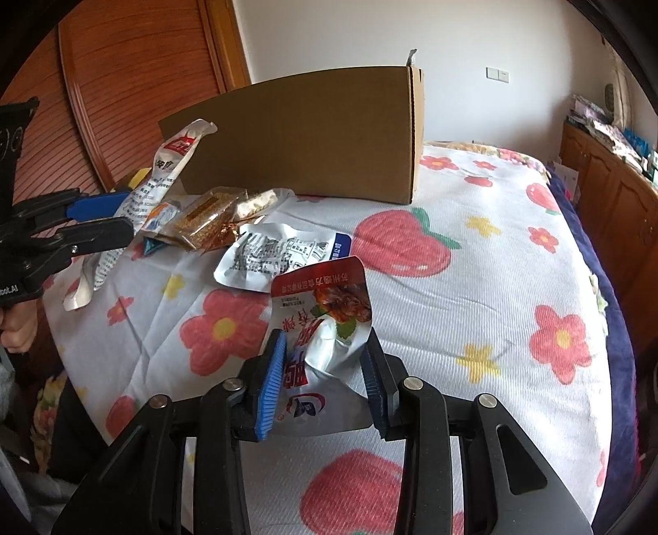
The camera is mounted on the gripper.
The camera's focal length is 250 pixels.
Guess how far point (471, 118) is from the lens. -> approximately 1333 millimeters
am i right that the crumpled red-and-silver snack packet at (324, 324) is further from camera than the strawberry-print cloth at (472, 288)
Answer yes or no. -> no
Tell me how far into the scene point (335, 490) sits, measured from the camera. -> approximately 76 millimeters
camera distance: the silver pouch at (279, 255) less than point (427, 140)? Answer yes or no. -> yes
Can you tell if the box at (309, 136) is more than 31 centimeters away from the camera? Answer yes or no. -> no
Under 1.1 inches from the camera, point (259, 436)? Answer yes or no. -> no
